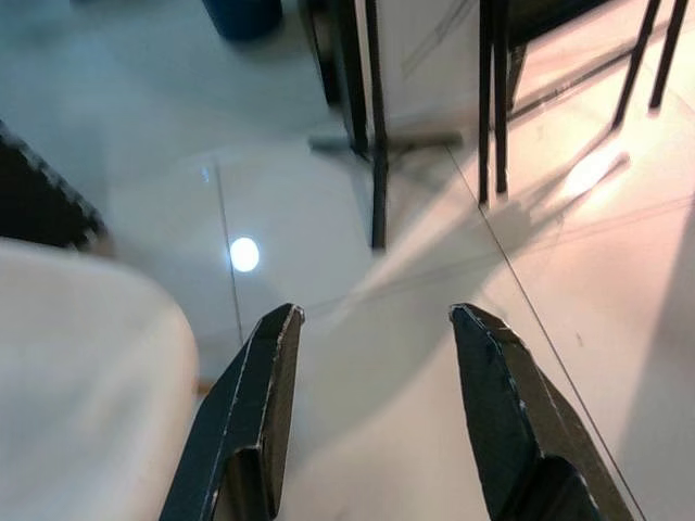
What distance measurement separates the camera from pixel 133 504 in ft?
1.51

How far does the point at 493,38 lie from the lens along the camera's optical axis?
771 mm

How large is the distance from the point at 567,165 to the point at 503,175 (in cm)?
25.9

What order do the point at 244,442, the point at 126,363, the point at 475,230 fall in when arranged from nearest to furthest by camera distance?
the point at 244,442
the point at 126,363
the point at 475,230

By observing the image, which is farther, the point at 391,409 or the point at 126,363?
the point at 391,409

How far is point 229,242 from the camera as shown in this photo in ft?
3.50

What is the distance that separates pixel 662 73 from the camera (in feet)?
3.15

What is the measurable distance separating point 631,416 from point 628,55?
77.8 centimetres

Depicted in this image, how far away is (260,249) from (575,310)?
0.70 m

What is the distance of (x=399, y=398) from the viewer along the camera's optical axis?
848 millimetres

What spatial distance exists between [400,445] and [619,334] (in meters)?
0.48

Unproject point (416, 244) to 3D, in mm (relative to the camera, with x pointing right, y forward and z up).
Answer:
(144, 1004, 27)

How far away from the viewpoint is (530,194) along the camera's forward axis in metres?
1.04

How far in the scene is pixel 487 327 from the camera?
0.307 ft

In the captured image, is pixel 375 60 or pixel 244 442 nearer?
pixel 244 442

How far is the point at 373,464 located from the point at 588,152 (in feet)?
2.90

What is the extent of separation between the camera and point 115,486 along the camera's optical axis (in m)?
0.47

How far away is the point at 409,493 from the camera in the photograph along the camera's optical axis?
0.78 m

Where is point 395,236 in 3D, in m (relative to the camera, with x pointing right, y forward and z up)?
(0.099, 1.022, 0.047)

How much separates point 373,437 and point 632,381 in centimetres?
49.7

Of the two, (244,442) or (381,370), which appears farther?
(381,370)

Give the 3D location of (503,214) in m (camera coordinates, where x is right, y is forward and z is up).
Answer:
(0.347, 1.023, 0.097)

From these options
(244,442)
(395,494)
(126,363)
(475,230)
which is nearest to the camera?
(244,442)
